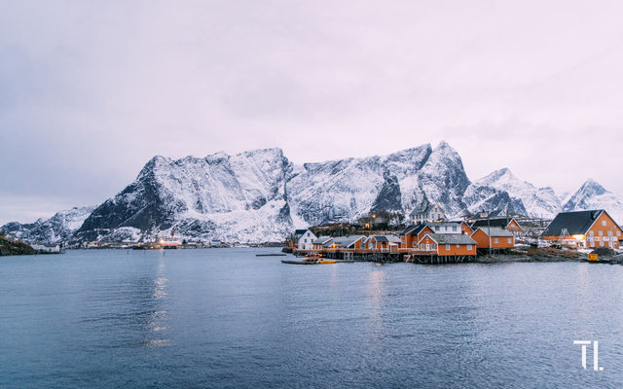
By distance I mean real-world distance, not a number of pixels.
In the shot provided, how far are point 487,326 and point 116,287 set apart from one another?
166 ft

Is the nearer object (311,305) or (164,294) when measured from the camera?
(311,305)

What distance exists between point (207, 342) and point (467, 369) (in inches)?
628

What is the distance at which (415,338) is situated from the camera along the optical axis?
27.8 metres

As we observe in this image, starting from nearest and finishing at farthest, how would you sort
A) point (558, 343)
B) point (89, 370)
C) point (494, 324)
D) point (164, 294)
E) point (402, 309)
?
point (89, 370)
point (558, 343)
point (494, 324)
point (402, 309)
point (164, 294)

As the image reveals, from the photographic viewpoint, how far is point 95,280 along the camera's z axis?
71.2m

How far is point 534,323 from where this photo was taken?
32062 millimetres

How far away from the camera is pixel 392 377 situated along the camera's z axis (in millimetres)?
20922

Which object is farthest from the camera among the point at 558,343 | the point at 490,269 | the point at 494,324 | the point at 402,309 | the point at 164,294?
the point at 490,269

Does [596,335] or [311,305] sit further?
[311,305]

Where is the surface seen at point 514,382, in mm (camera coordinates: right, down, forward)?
(9884, 9173, 20203)

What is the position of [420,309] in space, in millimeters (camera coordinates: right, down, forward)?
(9918, 10540, 37906)

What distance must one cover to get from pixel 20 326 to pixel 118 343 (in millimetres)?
12117

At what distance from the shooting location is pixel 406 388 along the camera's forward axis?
19.6 metres

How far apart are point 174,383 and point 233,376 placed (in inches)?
111

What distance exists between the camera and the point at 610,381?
66.5 ft

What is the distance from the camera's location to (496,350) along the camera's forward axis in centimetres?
2528

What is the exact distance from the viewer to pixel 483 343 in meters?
26.7

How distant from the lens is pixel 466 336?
28.3 metres

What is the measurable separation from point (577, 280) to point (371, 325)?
42.3 m

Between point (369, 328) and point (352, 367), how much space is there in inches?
340

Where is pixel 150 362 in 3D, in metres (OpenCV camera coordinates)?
(-9.12, 9.51, 23.48)

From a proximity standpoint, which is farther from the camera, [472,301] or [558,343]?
[472,301]
